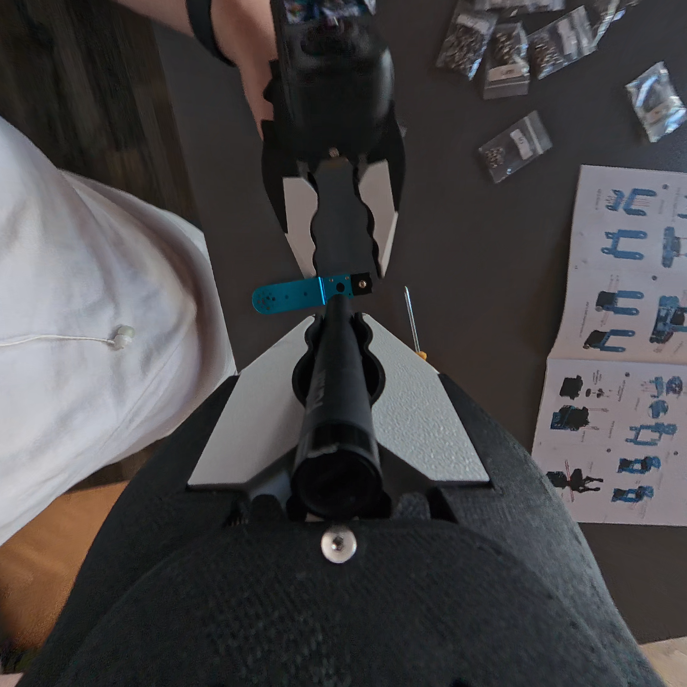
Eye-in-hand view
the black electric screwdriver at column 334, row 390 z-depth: 72 millimetres
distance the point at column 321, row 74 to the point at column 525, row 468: 144 millimetres
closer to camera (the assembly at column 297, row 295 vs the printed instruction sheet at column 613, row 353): the assembly
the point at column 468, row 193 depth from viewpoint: 305 millimetres
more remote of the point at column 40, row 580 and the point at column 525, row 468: the point at column 40, row 580
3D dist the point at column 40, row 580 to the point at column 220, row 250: 2349 millimetres
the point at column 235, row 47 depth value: 205 millimetres
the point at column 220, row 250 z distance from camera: 307 millimetres
